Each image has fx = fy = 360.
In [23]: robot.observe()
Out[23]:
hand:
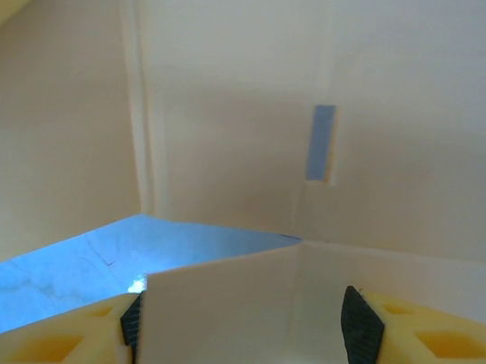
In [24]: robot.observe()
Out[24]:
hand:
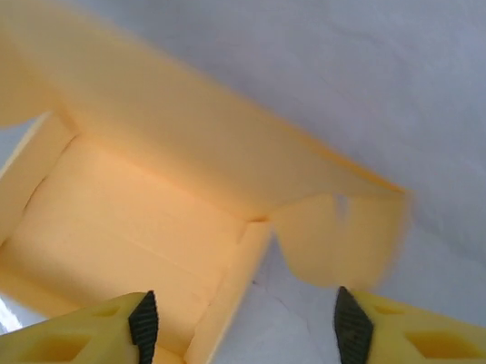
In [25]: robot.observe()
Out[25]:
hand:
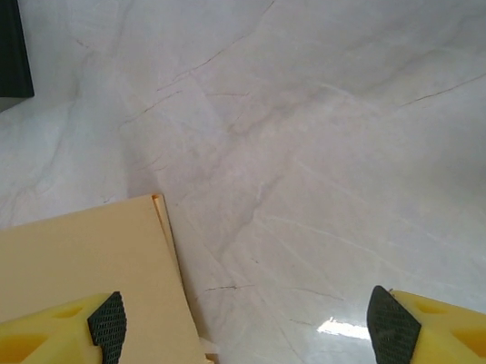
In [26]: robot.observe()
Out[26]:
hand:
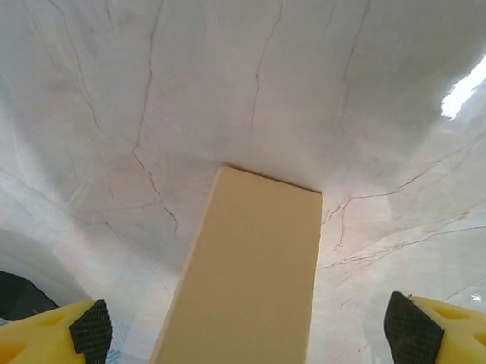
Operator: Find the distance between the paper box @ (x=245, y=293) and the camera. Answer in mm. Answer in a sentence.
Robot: Looking through the camera, the paper box @ (x=245, y=293) is about 107 mm away.
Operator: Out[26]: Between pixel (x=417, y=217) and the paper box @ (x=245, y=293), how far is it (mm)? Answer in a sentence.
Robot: The 3D distance between the paper box @ (x=245, y=293) and pixel (x=417, y=217) comes to 71 mm.
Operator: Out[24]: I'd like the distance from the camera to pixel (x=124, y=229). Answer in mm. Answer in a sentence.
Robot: From the lens, pixel (x=124, y=229) is about 242 mm away.
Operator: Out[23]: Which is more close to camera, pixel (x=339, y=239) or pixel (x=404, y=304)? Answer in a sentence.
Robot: Between pixel (x=339, y=239) and pixel (x=404, y=304), the lens is nearest to pixel (x=404, y=304).
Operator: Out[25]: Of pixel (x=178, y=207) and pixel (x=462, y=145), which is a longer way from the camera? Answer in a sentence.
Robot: Of pixel (x=178, y=207) and pixel (x=462, y=145), the more remote from the camera is pixel (x=178, y=207).
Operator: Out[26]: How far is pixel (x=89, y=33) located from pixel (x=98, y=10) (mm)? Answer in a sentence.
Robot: The straight-line distance between pixel (x=89, y=33) and pixel (x=98, y=10) is 9 mm.
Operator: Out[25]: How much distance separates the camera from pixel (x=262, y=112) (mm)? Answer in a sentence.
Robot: The scene depth at pixel (x=262, y=112) is 162 mm.
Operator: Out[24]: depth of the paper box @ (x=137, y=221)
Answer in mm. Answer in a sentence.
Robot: The paper box @ (x=137, y=221) has a depth from the camera of 244 mm.
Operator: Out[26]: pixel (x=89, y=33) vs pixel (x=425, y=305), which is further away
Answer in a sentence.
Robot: From the camera's viewpoint, the farther of pixel (x=89, y=33) and pixel (x=425, y=305) is pixel (x=89, y=33).
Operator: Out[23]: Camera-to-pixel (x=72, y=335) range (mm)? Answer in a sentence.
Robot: The camera's distance to pixel (x=72, y=335) comes out to 70 mm.
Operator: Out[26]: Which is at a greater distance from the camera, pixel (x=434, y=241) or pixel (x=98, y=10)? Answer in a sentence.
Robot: Checking pixel (x=434, y=241) against pixel (x=98, y=10), the farther from the camera turns out to be pixel (x=434, y=241).
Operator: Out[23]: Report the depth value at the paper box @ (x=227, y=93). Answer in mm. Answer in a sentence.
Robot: The paper box @ (x=227, y=93) appears at a camera distance of 88 mm.
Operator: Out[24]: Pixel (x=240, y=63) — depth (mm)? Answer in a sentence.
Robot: Along the camera's viewing axis, pixel (x=240, y=63) is 280 mm out.
